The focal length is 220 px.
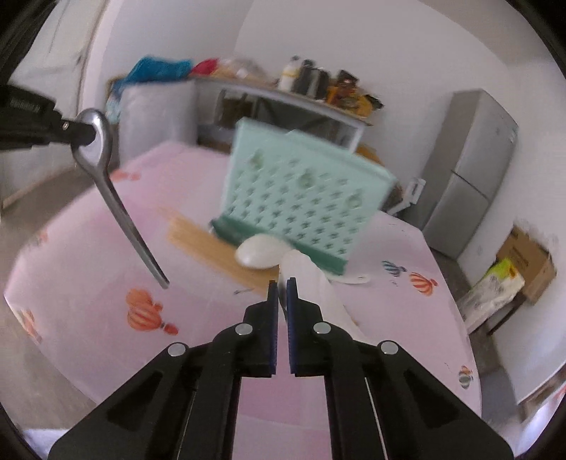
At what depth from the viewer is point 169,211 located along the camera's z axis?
0.271 meters

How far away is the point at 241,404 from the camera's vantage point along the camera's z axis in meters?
0.118

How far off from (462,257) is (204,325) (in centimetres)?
236.5

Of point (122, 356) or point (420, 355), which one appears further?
point (420, 355)

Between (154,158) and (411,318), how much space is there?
21.86 inches

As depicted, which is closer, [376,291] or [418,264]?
[376,291]

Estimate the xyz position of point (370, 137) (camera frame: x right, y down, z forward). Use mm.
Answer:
(905, -957, 1885)

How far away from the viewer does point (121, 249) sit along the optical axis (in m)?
0.190

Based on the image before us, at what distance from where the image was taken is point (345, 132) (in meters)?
1.870

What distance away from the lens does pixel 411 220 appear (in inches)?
72.42

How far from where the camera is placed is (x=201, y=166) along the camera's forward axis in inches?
16.69

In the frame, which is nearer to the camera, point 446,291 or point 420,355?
point 420,355

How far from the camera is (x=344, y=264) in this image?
26.8cm

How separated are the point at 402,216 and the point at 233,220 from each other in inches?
88.79

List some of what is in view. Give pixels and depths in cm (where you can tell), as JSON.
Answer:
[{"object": "metal spoon", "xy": [106, 191]}, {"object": "mint-green utensil caddy", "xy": [301, 191], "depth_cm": 23.2}, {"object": "white ladle-style spoon", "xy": [260, 251], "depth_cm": 22.6}]

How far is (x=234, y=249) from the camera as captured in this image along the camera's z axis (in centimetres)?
24.5

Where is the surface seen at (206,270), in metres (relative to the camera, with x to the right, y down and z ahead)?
(-0.076, 0.038, 0.215)

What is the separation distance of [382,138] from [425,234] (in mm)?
1015
